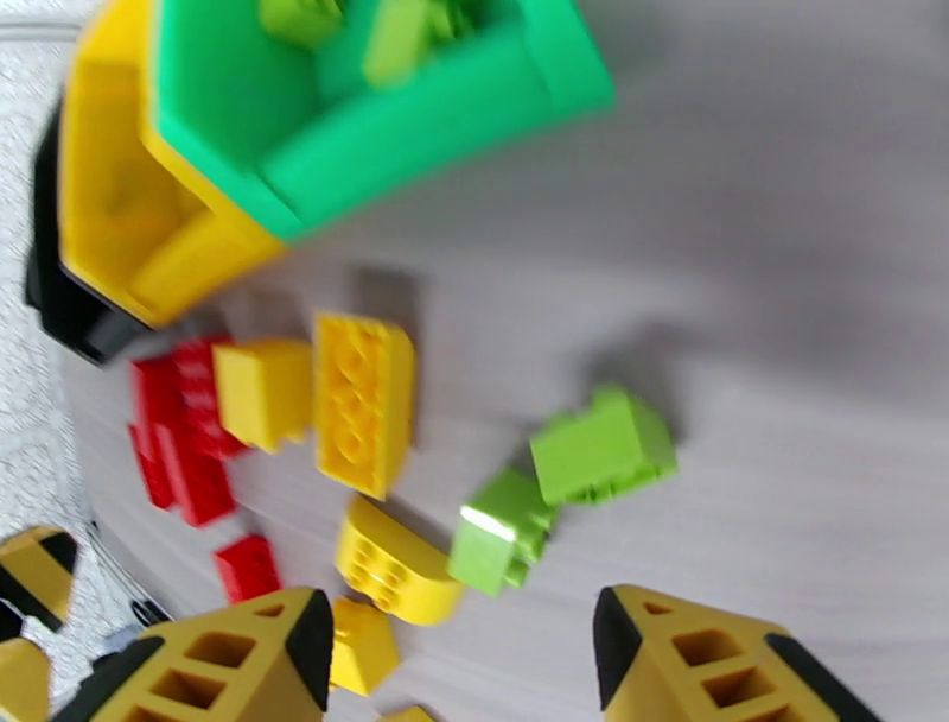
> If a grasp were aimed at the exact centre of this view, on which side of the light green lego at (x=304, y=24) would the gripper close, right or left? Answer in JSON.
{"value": "right"}
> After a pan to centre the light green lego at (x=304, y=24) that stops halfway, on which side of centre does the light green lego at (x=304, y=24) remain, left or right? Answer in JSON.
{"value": "left"}
